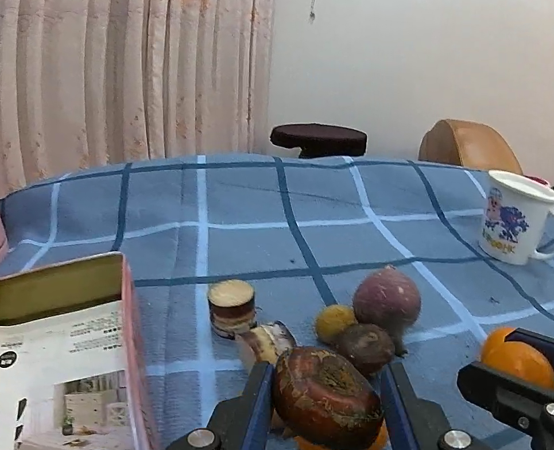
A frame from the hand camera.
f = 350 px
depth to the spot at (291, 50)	242.3 cm
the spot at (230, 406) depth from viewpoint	8.8 cm
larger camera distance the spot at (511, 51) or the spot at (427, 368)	the spot at (511, 51)
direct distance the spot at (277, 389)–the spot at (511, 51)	277.3 cm
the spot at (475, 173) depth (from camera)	52.2 cm
